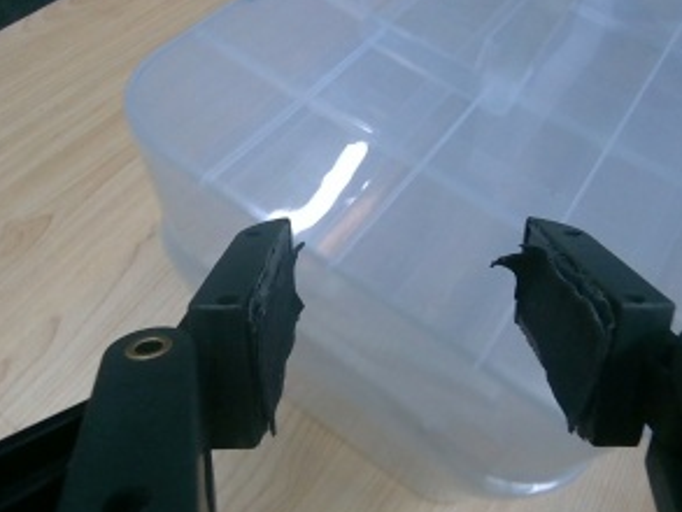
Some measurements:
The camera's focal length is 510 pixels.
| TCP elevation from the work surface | 0.20 metres |
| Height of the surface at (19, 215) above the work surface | 0.00 metres |
